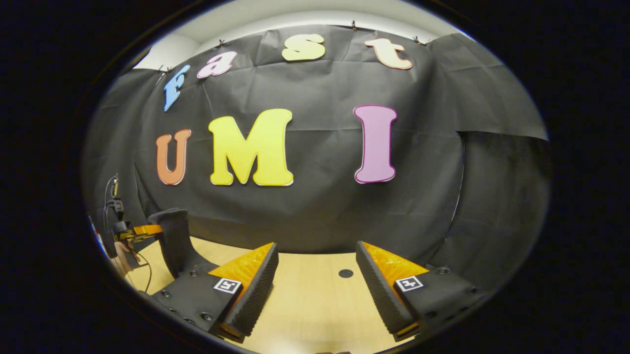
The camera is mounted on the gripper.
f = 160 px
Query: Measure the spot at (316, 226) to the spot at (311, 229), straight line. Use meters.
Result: Roughly 0.024 m in a straight line.
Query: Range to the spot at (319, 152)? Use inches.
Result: That's 20.8 in.
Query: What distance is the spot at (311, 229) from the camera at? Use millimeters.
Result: About 594 mm.
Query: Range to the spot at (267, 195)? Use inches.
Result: The spot at (267, 195) sits about 22.0 in away.
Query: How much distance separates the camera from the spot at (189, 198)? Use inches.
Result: Its depth is about 22.5 in.
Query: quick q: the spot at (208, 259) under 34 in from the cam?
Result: yes
